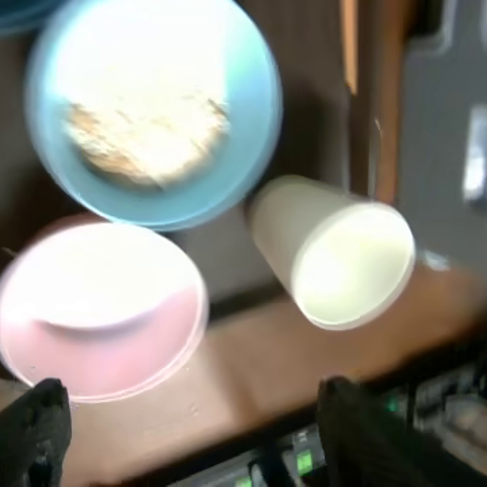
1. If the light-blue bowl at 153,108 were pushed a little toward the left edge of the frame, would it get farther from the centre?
yes
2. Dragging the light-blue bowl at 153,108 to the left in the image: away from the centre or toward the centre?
away from the centre
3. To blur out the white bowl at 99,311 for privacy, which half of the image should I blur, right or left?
left
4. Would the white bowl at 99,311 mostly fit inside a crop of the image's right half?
no
